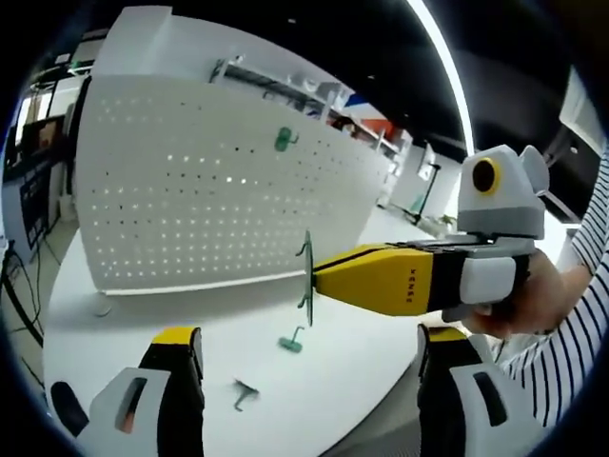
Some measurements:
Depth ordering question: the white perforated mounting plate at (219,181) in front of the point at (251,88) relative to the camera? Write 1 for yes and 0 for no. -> 1
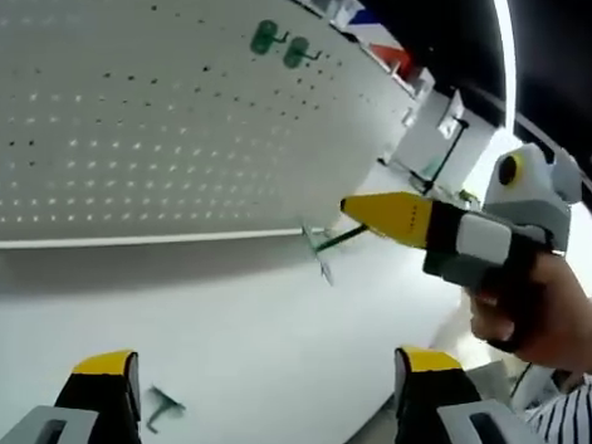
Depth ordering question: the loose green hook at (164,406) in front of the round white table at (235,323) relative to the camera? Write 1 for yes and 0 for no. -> 1
